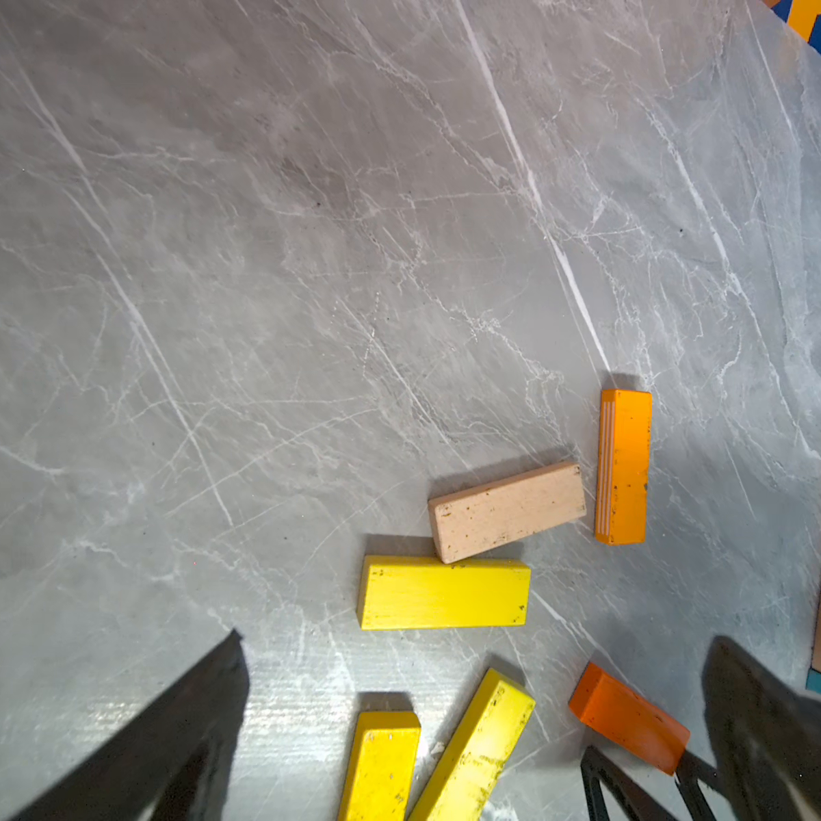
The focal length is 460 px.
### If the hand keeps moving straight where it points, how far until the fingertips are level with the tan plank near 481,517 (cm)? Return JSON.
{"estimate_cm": 12.8}

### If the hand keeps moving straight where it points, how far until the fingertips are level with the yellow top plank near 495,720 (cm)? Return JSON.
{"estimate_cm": 8.6}

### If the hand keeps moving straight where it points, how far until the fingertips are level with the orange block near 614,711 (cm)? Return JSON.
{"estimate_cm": 10.5}

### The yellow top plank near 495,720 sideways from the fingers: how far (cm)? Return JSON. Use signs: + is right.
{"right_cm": 0.9}

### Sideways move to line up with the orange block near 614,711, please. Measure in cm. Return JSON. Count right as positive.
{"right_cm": 8.1}

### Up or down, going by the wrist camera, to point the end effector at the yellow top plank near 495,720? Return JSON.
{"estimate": "down"}

